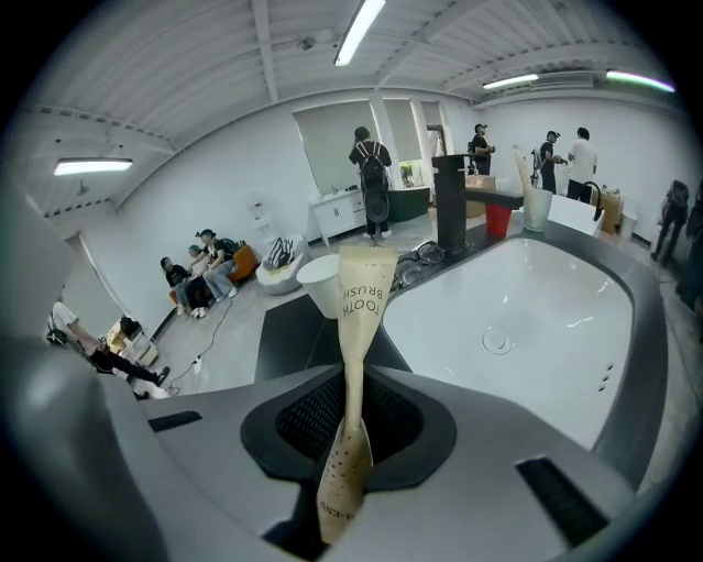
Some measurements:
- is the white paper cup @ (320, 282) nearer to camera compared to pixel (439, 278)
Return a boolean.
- true
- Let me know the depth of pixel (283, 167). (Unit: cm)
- 248.1 cm
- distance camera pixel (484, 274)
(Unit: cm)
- 27.0 cm
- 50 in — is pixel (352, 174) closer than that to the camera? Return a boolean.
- false
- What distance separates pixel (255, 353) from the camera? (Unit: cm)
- 134.9 cm
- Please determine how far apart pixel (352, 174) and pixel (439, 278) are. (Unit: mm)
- 3329 mm
